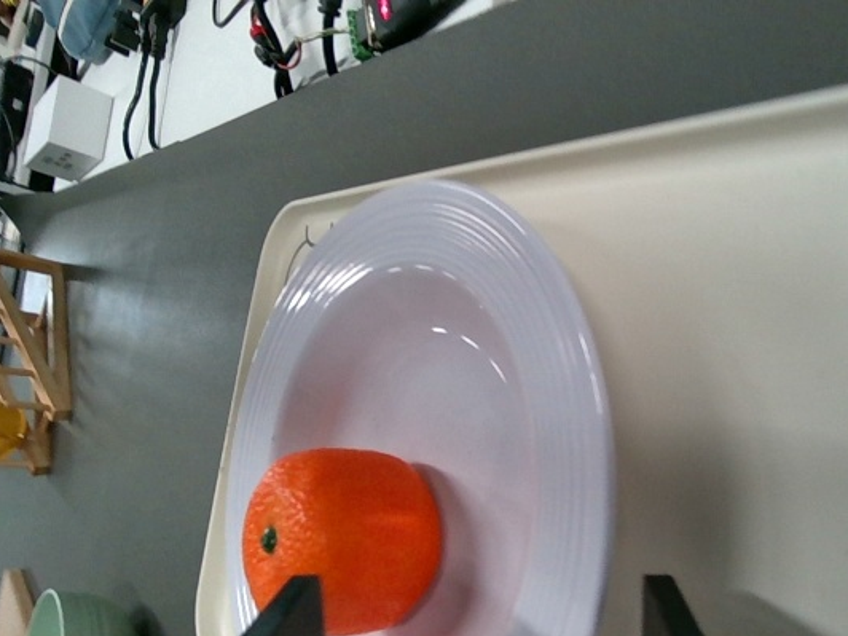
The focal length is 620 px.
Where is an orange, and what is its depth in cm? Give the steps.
Position in the image: (343, 544)
Endpoints: (243, 542), (443, 542)
Span in pixels = 443 - 243 = 200 px
Actual span: about 7.1 cm
Distance from the camera = focal length * actual span / span in pixels = 620 * 7.1 / 200 = 22.0 cm
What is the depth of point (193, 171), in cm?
52.3
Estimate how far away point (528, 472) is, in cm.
21.2
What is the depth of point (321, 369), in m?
0.28
